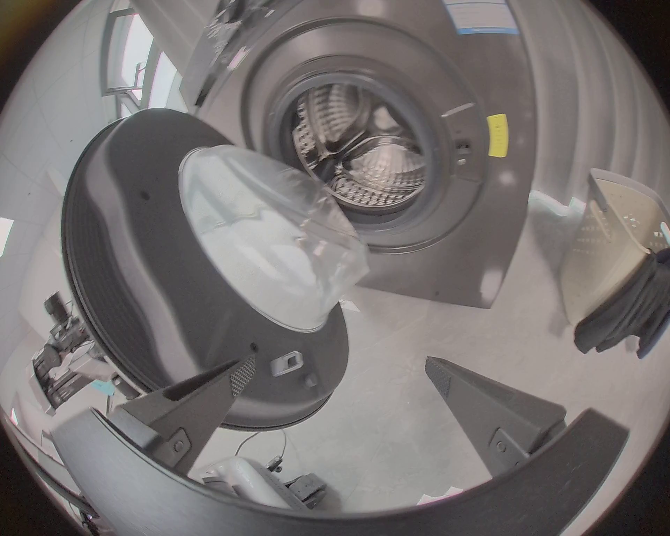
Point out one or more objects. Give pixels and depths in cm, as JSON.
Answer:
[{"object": "drum", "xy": [357, 150], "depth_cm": 55.1}]

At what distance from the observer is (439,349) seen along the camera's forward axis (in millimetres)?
457

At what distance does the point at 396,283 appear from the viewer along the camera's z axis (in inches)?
21.96

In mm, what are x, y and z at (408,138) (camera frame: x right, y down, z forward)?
(209, -372, 433)

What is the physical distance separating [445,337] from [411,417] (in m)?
0.25

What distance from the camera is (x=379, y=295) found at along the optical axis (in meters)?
0.67

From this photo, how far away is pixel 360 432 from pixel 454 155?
66.5 centimetres

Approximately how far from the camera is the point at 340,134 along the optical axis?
523 mm

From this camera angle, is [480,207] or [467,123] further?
[480,207]

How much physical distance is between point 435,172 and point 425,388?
0.52 meters

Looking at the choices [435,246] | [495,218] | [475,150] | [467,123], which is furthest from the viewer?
[435,246]

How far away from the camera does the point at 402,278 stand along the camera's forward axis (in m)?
0.52

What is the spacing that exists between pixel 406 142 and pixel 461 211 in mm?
335

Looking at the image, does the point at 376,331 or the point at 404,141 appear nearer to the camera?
the point at 404,141

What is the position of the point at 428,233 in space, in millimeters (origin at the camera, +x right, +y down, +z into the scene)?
(186, -69, 338)

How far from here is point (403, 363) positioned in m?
0.48

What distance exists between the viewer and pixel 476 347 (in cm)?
40.6

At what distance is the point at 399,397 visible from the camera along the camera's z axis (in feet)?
1.40
